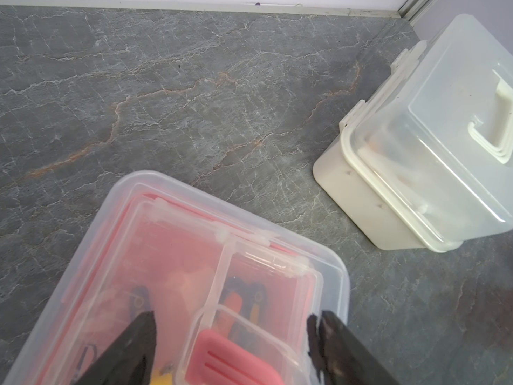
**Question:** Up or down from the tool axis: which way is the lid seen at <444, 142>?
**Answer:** Shift up.

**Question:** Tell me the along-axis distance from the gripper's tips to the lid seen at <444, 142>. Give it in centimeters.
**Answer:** I'd say 12.8 cm.

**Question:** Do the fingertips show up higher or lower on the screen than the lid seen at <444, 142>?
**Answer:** The fingertips are lower in the image.

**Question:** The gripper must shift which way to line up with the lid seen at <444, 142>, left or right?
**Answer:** Should be right.

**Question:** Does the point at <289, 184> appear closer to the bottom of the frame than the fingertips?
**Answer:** No.

